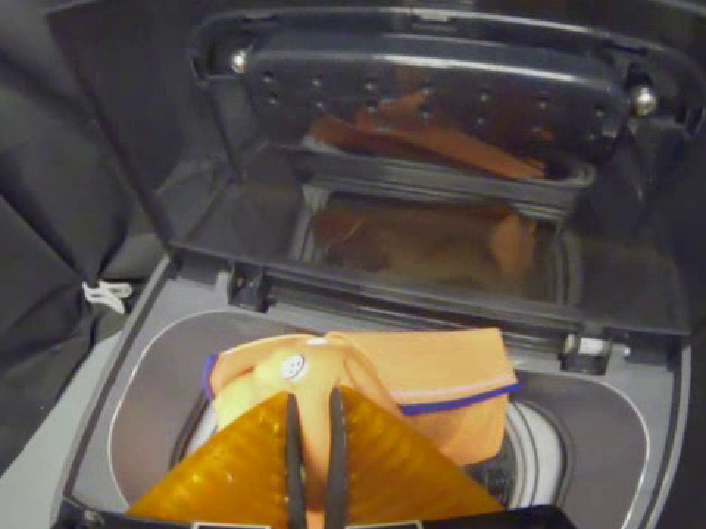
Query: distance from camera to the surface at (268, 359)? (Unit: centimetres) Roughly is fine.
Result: 16cm
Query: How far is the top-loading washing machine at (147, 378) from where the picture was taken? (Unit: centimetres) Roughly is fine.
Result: 30cm
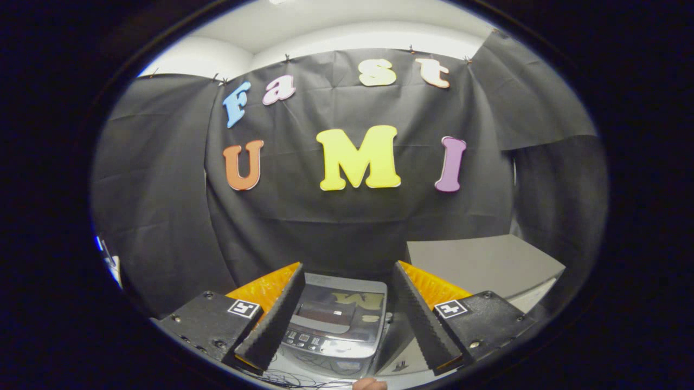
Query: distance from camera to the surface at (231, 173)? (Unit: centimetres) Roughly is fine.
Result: 43cm
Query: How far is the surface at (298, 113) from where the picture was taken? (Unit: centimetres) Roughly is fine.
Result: 38cm
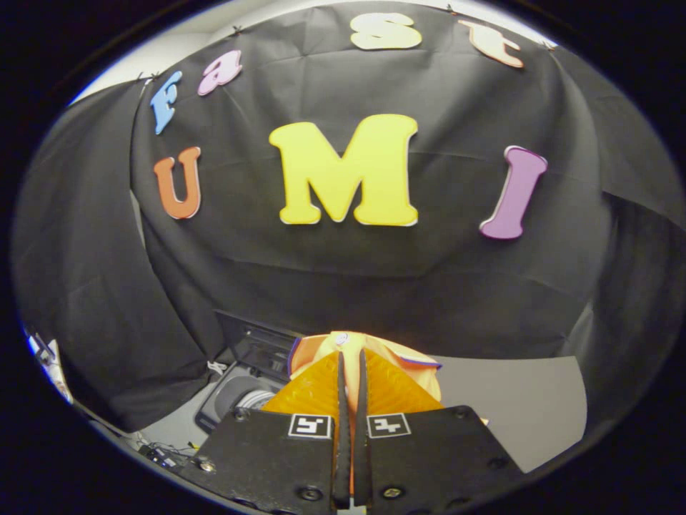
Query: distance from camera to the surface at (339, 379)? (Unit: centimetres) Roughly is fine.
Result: 10cm
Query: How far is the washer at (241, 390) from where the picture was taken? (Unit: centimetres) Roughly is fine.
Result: 50cm
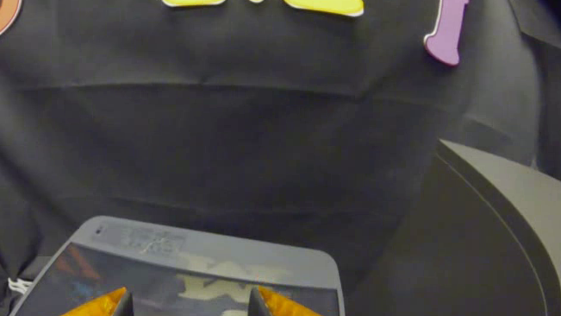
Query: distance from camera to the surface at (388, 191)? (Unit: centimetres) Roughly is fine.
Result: 44cm
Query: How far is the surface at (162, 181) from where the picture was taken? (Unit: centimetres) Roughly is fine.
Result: 39cm
